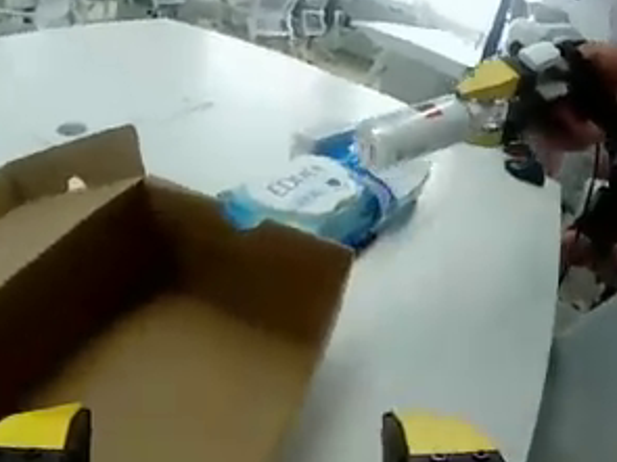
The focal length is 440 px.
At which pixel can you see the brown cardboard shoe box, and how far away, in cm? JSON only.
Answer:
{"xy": [61, 350], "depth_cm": 24.2}

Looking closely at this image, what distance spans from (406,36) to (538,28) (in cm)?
231.0

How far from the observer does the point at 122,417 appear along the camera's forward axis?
0.744 ft

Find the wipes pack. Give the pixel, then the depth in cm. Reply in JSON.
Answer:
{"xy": [329, 193], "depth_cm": 37.9}

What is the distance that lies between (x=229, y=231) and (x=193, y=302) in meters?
0.070

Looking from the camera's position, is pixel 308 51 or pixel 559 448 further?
pixel 308 51

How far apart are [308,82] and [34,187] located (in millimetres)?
691

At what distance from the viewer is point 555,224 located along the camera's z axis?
66.4cm

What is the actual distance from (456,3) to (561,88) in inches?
196.48

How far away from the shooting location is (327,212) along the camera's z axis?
36.0cm

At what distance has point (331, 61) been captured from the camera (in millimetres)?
4190

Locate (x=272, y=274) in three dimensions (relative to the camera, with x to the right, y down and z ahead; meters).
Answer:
(-0.023, 0.029, 0.295)

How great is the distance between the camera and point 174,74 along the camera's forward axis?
2.475 ft

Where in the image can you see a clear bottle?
[417, 128]

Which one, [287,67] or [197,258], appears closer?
[197,258]

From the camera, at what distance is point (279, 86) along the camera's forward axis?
834 millimetres

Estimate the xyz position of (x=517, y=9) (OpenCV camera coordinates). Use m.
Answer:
(0.596, -0.584, 1.001)

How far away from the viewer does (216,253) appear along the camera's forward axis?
11.79 inches

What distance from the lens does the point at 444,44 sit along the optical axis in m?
2.619

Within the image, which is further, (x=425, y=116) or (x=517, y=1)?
(x=517, y=1)
